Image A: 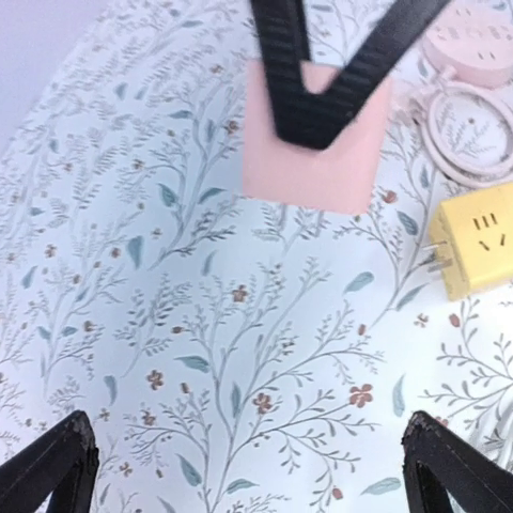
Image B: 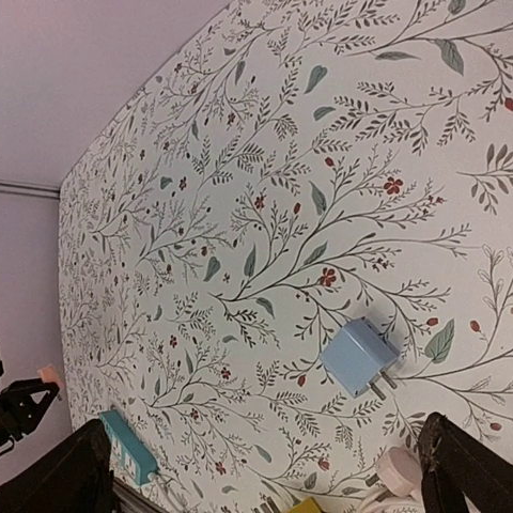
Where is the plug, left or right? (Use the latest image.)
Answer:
Right
